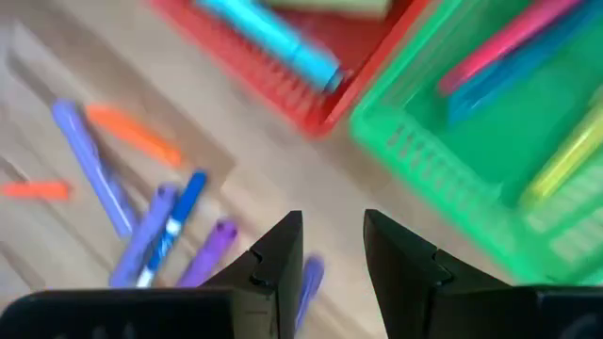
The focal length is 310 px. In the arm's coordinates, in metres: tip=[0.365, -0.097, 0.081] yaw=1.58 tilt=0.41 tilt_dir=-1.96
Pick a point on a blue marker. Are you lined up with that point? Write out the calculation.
Blue marker: at (185, 203)
Where the gripper would land: (377, 172)
Error right in the image ~ -0.139 m
Error up in the image ~ -0.033 m
Image right, in the arm's axes = (cos(yaw), sin(yaw)) = (cos(1.58), sin(1.58)) = (-0.009, 1.000)
Image up, in the arm's axes = (-sin(yaw), cos(yaw)) = (-1.000, -0.009)
Move = error right * image right + error up * image up = -0.139 * (-0.009, 1.000) + (-0.033) * (-1.000, -0.009) = (0.034, -0.139) m
Goal = tip + move = (0.365, -0.097) + (0.034, -0.139) = (0.399, -0.236) m
Distance to move = sqrt(0.034**2 + (-0.139)**2) = 0.143 m
Lined up (within 0.02 m)? 0.143 >= 0.02, so no
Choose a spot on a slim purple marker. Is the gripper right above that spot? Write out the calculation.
Slim purple marker: at (220, 239)
Where the gripper would land: (377, 172)
Error right in the image ~ -0.109 m
Error up in the image ~ -0.057 m
Image right, in the arm's axes = (cos(yaw), sin(yaw)) = (cos(1.58), sin(1.58)) = (-0.009, 1.000)
Image up, in the arm's axes = (-sin(yaw), cos(yaw)) = (-1.000, -0.009)
Move = error right * image right + error up * image up = -0.109 * (-0.009, 1.000) + (-0.057) * (-1.000, -0.009) = (0.058, -0.108) m
Goal = tip + move = (0.365, -0.097) + (0.058, -0.108) = (0.423, -0.205) m
Distance to move = sqrt(0.058**2 + (-0.108)**2) = 0.123 m
Lined up (within 0.02 m)? 0.123 >= 0.02, so no
